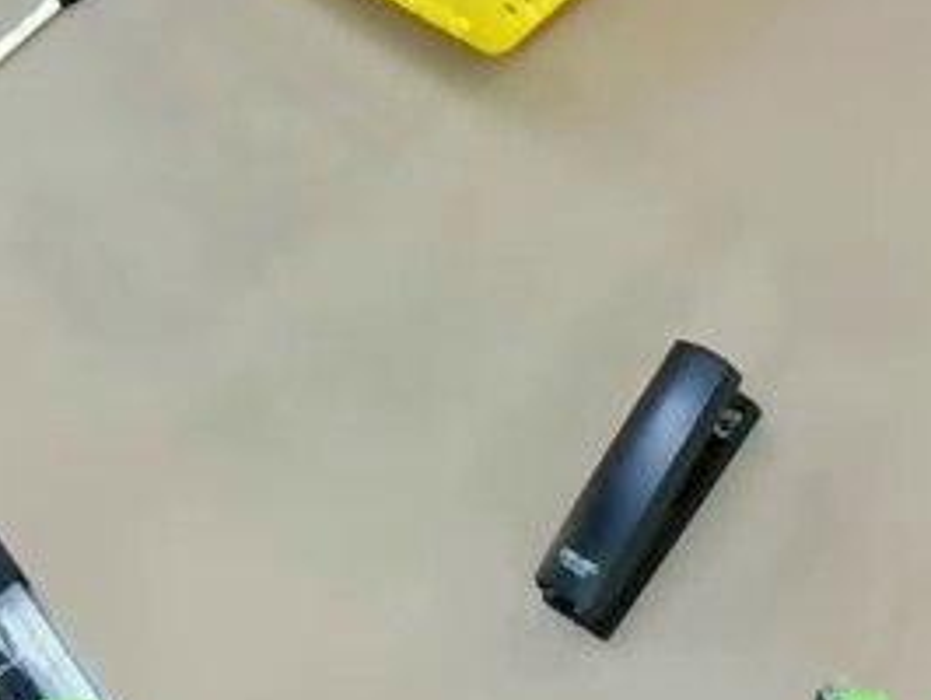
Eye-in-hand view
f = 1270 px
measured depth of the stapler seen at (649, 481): 0.480 m
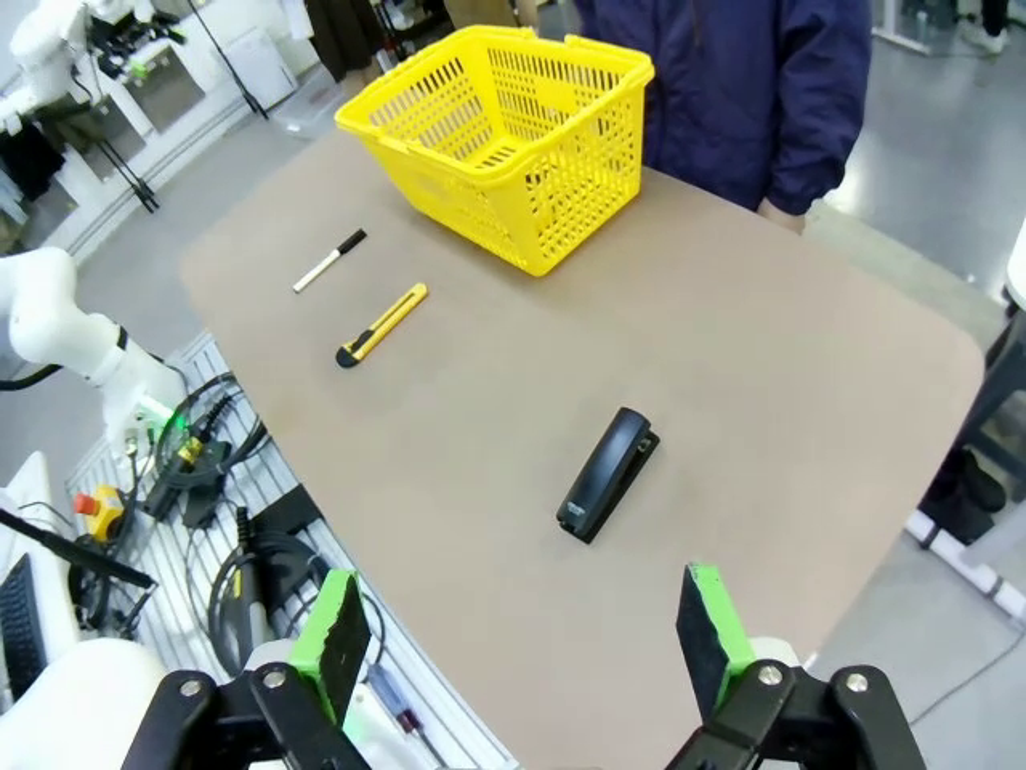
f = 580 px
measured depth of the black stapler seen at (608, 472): 0.481 m
